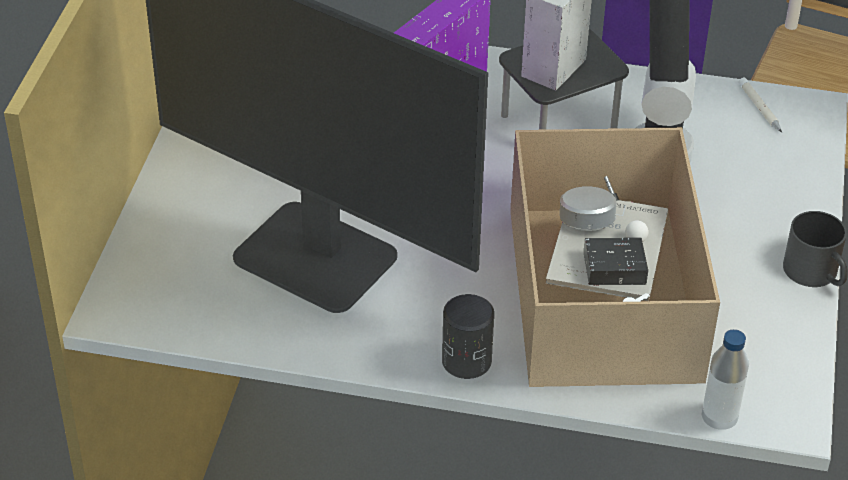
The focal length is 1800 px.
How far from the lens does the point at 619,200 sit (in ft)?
9.138

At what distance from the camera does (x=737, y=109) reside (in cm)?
309.9

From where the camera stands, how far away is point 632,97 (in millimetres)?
3119

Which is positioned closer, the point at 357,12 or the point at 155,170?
the point at 155,170

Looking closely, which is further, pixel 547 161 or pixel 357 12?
pixel 357 12

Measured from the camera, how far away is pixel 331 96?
8.402 ft

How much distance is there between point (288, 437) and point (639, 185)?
122.0 centimetres

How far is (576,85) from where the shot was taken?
2936 mm

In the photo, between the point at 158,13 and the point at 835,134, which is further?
the point at 835,134

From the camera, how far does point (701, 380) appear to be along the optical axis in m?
2.636

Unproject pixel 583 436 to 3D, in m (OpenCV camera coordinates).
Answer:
(0.337, 0.415, 3.801)

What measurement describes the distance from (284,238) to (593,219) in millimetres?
497

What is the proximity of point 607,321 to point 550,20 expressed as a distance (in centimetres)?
55.3

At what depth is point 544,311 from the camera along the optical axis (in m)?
2.523

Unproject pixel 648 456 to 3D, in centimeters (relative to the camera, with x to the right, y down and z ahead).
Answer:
(47.0, 45.3, 376.4)

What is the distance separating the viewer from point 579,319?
2.537 meters

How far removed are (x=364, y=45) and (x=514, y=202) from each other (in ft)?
1.565
